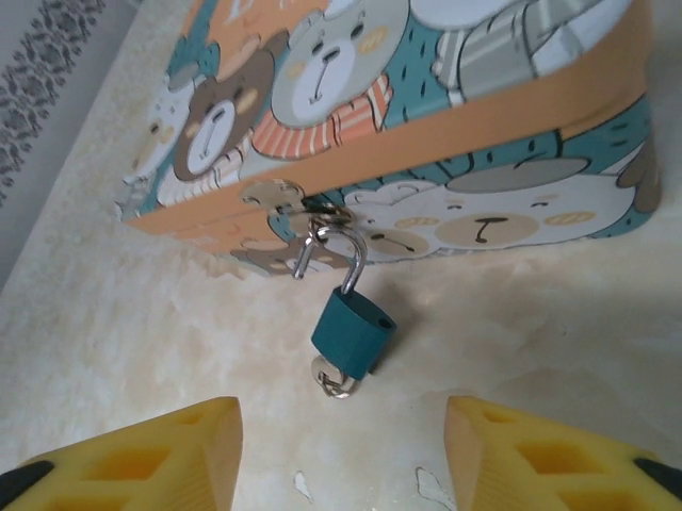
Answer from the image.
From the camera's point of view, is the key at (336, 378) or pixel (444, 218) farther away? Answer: The farther one is the key at (336, 378).
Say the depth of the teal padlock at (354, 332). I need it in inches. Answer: I'd estimate 5.4in.
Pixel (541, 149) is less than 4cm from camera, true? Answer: no
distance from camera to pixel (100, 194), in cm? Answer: It's 43.9cm away.
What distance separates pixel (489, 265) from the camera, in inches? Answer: 5.4in or so.
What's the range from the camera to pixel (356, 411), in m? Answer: Roughly 0.148m from the viewpoint.
